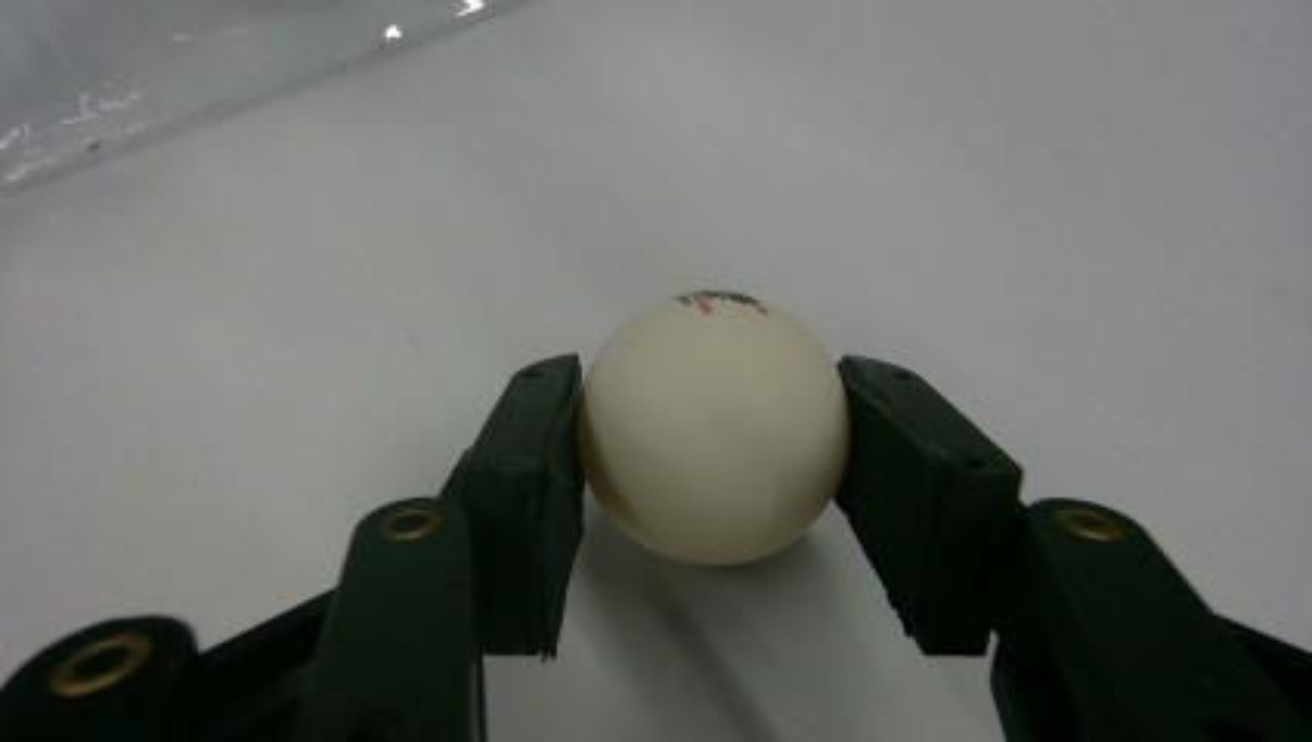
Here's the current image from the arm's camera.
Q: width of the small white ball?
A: Maybe 0.033m.
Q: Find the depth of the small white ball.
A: Roughly 0.072m from the viewpoint.
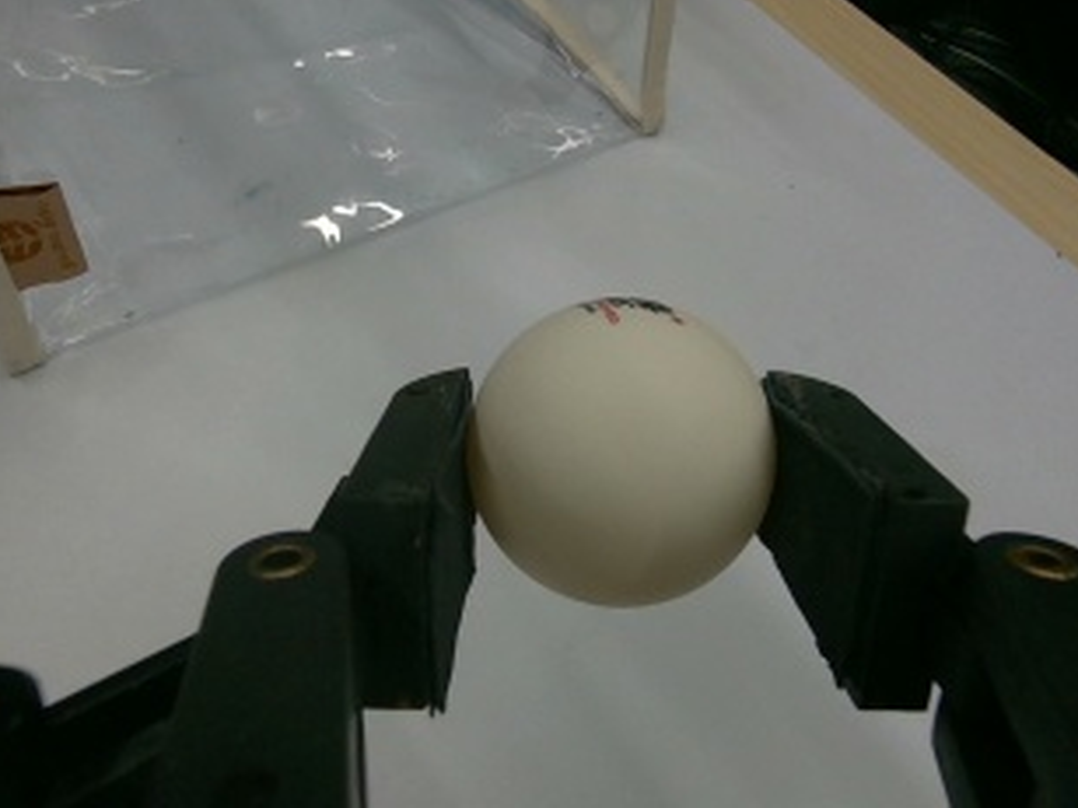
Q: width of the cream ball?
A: Maybe 0.033m.
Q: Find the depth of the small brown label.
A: Roughly 0.189m from the viewpoint.
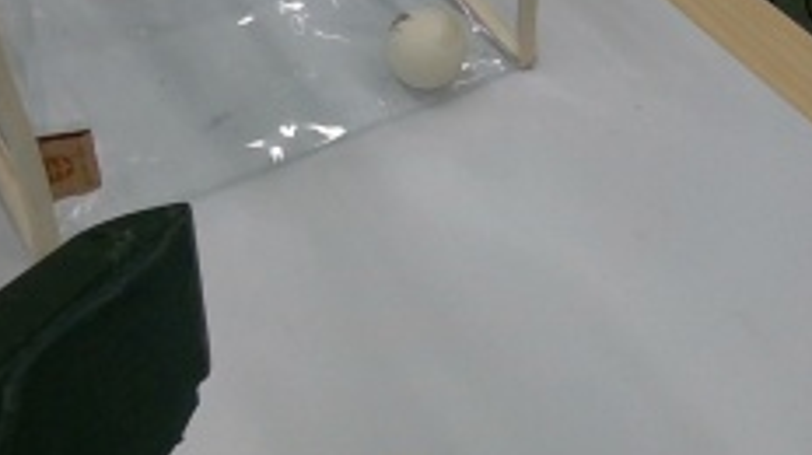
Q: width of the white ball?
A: Maybe 0.040m.
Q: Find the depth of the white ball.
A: Roughly 0.359m from the viewpoint.
